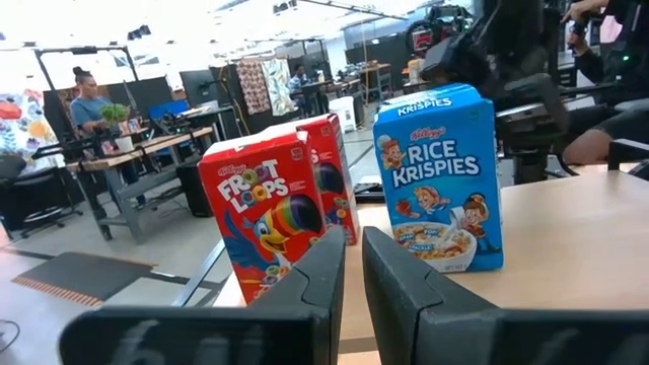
The actual distance between the point at 221,229 and the point at 18,50 is close to 16.0 feet.
Relative to the camera, the point at 23,163 sits at a depth of 11.8 feet.
Judging by eye, the point at 18,50 is 11.6 feet from the camera.
Of the point at 221,229 and the point at 398,41, the one sitting further away is the point at 398,41.
